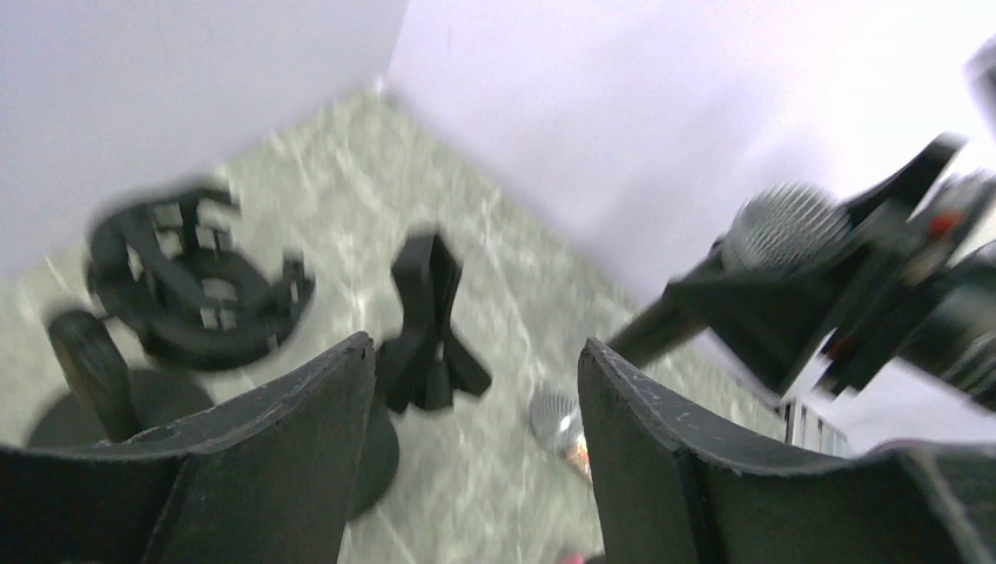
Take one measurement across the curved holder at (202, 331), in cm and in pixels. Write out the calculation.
Real size ≈ 9.9 cm
Edge pixels: (118, 209), (270, 349)
Size in the image = √((270 − 118)² + (349 − 209)²) = 207 px
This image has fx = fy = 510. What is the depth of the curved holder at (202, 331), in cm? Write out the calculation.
Distance = focal length × real size / size in the image = 510 × 9.9 / 207 = 24.4 cm
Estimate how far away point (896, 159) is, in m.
0.47
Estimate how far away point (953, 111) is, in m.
0.43
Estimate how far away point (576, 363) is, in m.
0.56
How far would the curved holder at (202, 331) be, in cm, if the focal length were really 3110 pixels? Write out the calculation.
Distance = focal length × real size / size in the image = 3110 × 9.9 / 207 = 148.7 cm
